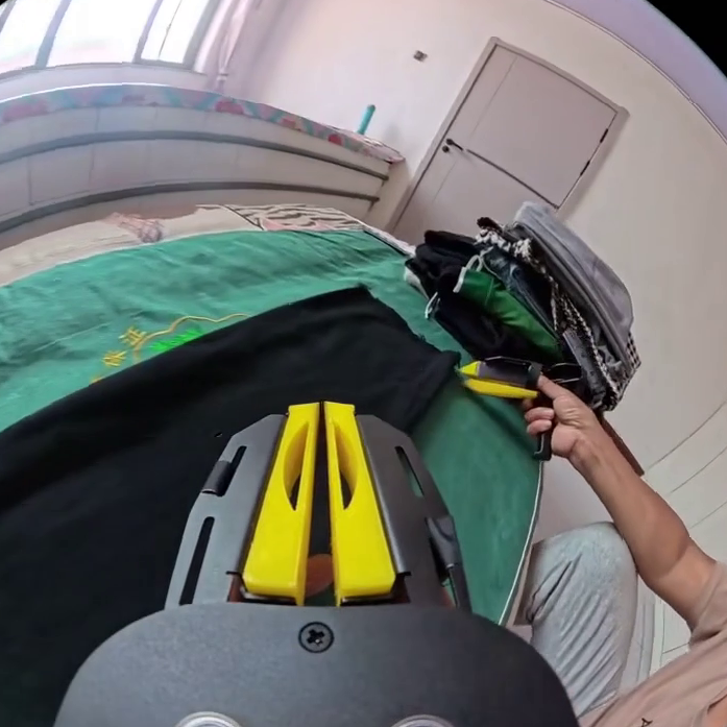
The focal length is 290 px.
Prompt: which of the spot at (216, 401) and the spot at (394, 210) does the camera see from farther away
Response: spot at (394, 210)

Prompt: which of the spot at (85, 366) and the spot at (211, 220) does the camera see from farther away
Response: spot at (211, 220)

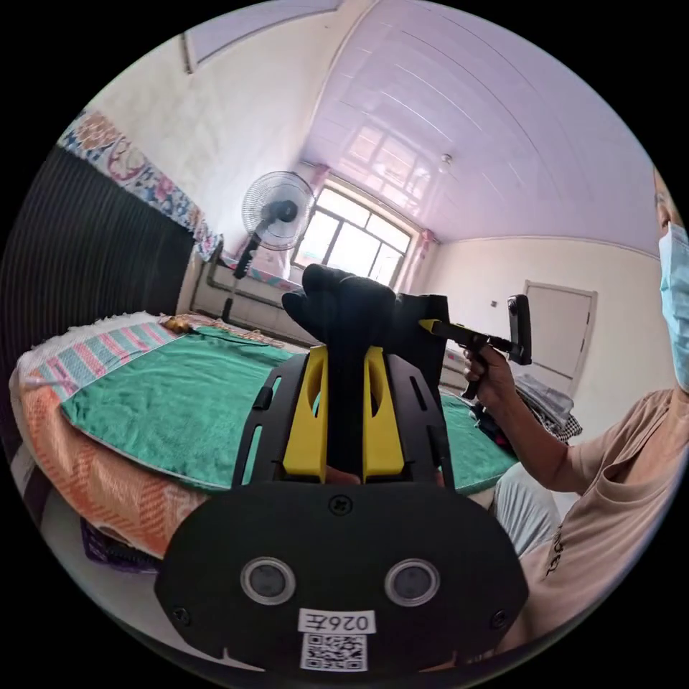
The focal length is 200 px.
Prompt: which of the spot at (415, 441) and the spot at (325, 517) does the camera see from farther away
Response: spot at (415, 441)

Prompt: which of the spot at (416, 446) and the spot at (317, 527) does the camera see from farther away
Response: spot at (416, 446)

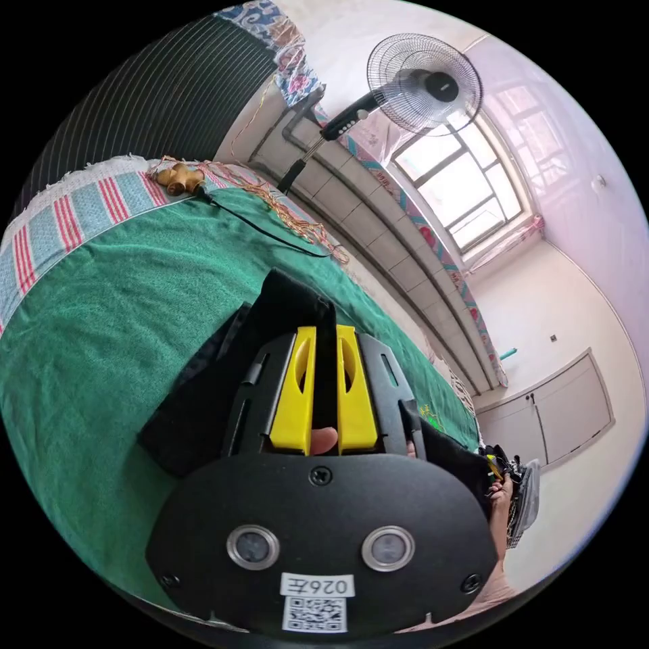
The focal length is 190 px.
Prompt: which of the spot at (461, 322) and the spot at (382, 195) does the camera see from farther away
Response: spot at (461, 322)

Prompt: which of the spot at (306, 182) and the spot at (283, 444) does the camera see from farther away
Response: spot at (306, 182)

